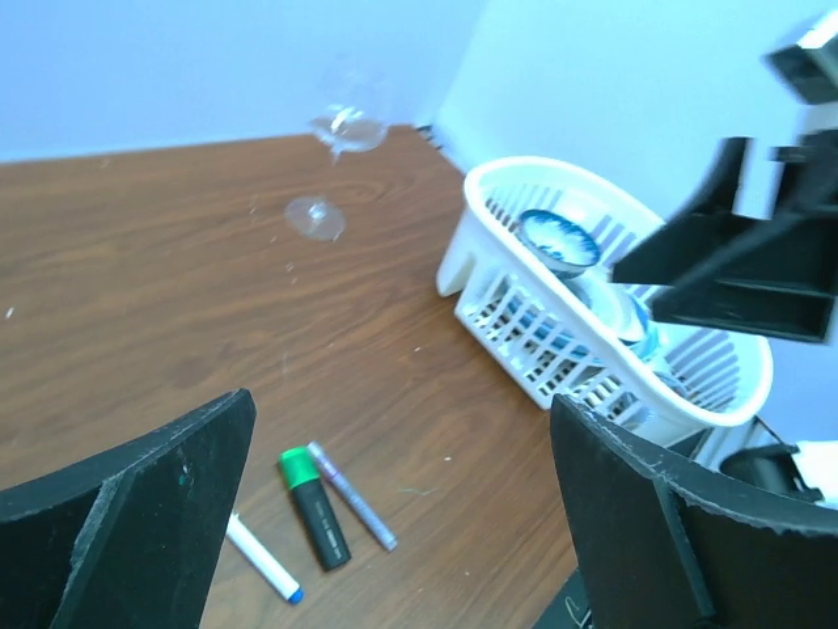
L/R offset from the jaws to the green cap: Left 10 cm.
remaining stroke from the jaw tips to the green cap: 12 cm.
